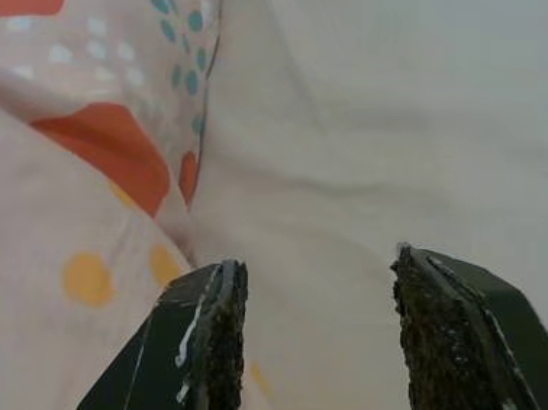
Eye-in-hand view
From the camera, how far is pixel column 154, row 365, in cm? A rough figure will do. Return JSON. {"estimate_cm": 7}
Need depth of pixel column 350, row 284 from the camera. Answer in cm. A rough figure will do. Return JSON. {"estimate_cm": 26}
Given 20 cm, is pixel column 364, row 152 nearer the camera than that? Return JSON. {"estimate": false}
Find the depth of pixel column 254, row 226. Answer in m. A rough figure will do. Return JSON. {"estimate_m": 0.31}
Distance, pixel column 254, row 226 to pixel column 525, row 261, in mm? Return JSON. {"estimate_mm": 134}
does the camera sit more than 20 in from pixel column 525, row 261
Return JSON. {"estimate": false}
